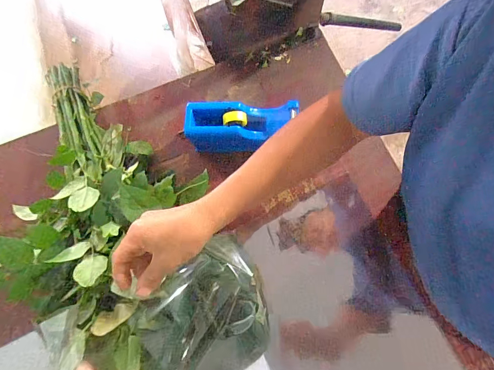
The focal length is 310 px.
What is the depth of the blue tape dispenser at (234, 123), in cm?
55.7
